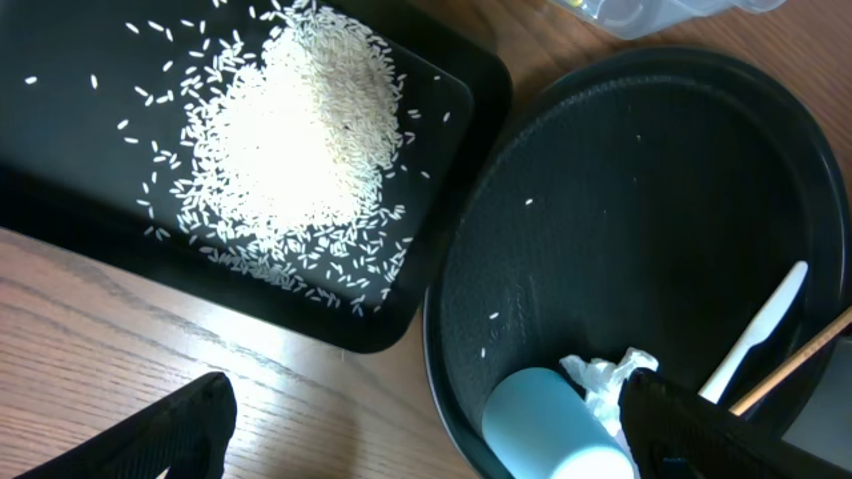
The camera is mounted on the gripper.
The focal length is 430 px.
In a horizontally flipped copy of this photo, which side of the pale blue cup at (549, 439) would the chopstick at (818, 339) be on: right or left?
Left.

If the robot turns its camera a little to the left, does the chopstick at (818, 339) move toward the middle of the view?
No.

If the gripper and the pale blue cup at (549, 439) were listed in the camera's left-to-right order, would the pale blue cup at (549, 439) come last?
Yes.

